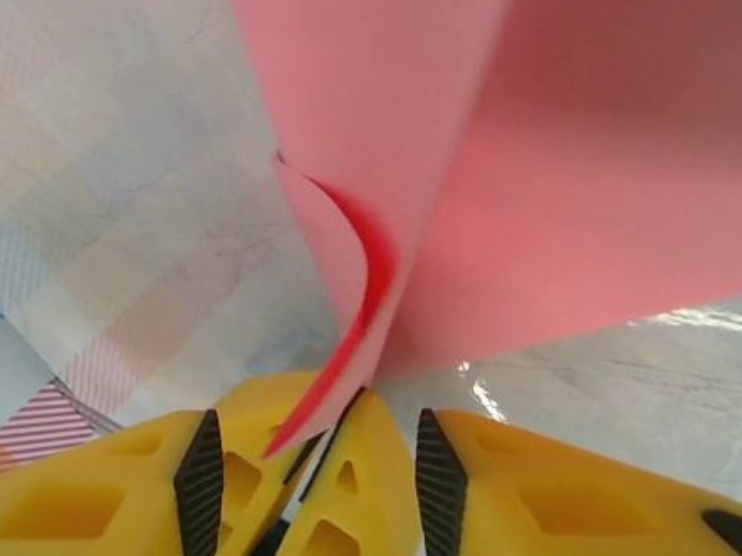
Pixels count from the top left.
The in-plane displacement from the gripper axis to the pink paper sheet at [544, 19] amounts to 3.3 centimetres to the right and 5.3 centimetres up.
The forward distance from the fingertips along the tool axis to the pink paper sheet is 2.9 centimetres.
